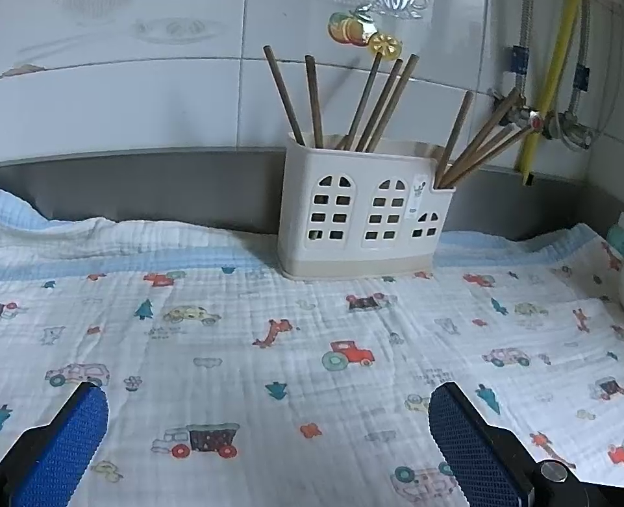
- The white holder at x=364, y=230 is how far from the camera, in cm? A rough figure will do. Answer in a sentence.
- Measured from the camera, the white holder at x=364, y=230 is 41 centimeters away.
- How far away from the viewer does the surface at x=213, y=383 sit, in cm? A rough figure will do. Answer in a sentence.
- From where the picture was taken, the surface at x=213, y=383 is about 28 centimeters away.
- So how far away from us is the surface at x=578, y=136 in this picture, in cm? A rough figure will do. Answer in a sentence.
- The estimated depth of the surface at x=578, y=136 from the camera is 51 centimeters.
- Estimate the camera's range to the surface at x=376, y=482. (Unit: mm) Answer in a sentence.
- The estimated depth of the surface at x=376, y=482 from the camera is 219 millimeters.
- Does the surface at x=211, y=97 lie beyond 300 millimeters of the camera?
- Yes.
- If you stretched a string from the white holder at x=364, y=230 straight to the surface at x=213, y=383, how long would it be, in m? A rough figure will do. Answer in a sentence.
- Measured in 3D, the distance from the white holder at x=364, y=230 to the surface at x=213, y=383 is 0.22 meters.
